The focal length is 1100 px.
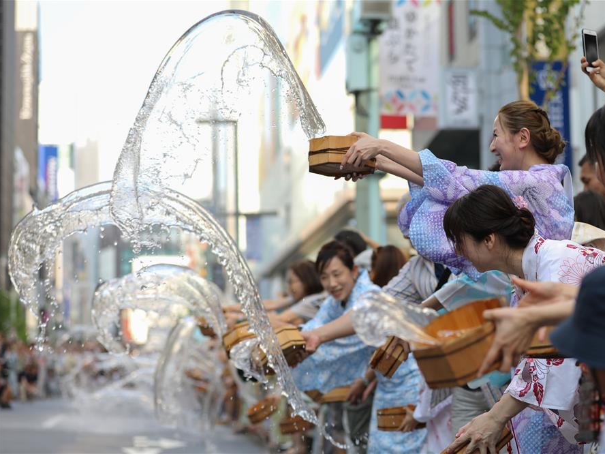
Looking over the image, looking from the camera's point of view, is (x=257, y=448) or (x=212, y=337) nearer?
(x=212, y=337)

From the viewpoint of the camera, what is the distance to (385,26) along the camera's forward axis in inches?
445

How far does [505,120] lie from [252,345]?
57.2 inches

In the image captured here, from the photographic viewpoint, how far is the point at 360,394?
643 centimetres

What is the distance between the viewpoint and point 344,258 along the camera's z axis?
6035mm

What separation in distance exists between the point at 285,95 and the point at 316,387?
243 centimetres

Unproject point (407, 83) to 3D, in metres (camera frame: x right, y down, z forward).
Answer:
(1.55, -2.12, 16.28)

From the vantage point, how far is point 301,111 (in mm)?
4324

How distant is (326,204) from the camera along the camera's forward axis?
27656 millimetres

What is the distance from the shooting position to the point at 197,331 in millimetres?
12673

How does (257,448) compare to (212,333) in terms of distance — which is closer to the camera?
(212,333)

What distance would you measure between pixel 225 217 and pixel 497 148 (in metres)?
24.7

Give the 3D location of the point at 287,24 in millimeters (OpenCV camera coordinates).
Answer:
(-536, -7412, 40313)

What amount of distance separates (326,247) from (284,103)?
1.83m

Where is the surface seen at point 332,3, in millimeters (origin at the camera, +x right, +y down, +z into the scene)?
(707, -5222, 25718)

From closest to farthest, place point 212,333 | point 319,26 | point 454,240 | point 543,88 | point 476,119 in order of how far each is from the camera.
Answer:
point 454,240, point 212,333, point 543,88, point 476,119, point 319,26

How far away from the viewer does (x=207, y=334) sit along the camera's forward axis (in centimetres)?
668

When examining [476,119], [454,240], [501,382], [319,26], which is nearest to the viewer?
[454,240]

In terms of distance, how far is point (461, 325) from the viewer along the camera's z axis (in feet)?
7.68

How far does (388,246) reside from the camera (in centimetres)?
618

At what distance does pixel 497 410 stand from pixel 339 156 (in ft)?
3.38

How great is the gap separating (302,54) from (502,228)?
31.1m
